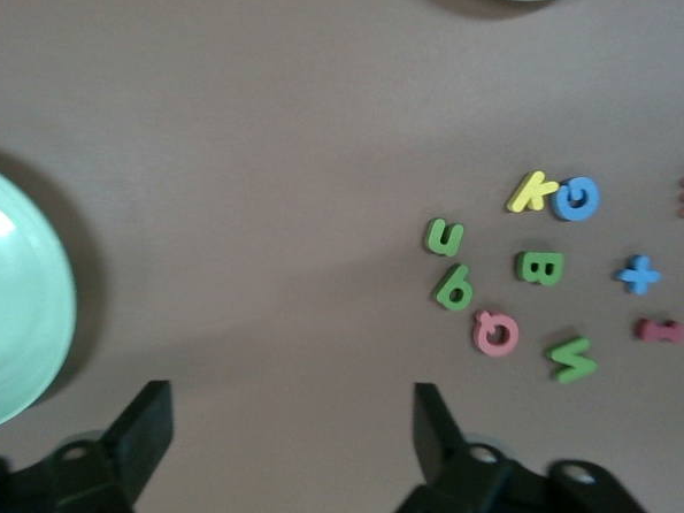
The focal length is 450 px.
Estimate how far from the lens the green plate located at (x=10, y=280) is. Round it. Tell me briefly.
Close to 31 centimetres.
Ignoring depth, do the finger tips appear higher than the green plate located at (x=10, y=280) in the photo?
No.
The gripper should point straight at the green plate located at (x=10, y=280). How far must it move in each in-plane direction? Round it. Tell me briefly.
Approximately 20 centimetres left and 2 centimetres up.
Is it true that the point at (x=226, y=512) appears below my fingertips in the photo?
Yes.
